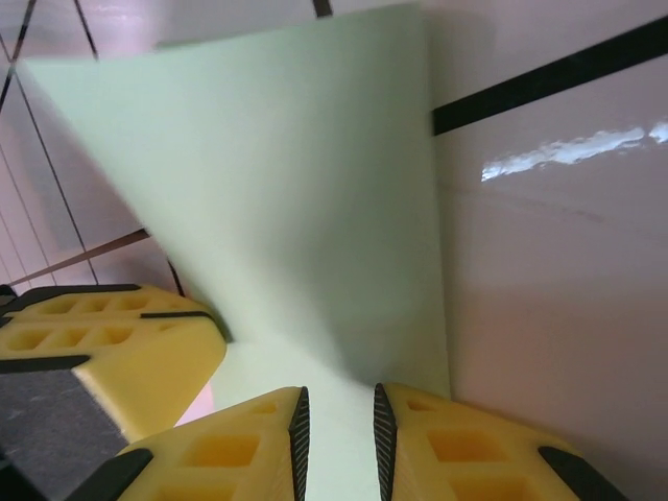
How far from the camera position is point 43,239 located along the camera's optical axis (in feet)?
0.910

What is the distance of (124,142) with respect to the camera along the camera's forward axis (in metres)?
0.142

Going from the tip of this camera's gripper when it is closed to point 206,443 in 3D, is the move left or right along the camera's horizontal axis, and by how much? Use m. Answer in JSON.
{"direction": "left", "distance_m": 0.024}

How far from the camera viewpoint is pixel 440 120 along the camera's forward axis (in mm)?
66

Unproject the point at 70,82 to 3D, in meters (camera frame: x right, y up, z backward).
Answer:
(-0.103, 0.067, -0.160)

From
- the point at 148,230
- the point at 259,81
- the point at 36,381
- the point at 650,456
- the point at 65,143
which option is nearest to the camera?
the point at 650,456

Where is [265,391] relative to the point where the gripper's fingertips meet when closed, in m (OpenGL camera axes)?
(-0.024, -0.009, -0.038)

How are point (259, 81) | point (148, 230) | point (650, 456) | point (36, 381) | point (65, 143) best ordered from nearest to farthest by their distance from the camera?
1. point (650, 456)
2. point (259, 81)
3. point (36, 381)
4. point (148, 230)
5. point (65, 143)

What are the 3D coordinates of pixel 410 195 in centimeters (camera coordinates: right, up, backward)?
(1.3, 1.0, -7.1)

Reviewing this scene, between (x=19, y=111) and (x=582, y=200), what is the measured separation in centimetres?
27.2

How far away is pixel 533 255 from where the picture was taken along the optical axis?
6.3cm

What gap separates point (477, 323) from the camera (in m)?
0.073

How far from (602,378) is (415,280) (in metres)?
0.032

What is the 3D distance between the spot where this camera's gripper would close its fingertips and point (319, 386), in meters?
0.016

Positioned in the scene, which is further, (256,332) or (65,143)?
(65,143)

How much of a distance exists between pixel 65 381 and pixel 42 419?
0.046 ft

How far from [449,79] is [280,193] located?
0.142ft

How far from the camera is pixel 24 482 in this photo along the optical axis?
0.116 metres

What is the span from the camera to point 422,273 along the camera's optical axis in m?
0.075

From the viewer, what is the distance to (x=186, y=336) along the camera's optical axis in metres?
0.124

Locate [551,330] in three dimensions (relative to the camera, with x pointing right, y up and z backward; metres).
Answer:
(0.034, -0.012, -0.064)

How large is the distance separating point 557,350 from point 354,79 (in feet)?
0.180

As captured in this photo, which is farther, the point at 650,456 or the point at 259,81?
the point at 259,81

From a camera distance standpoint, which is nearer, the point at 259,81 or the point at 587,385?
the point at 587,385

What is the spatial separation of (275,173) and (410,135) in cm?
3.4

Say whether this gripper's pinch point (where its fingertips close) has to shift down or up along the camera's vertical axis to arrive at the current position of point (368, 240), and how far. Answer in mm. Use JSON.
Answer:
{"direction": "up", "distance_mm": 37}

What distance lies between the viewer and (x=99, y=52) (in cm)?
13.7
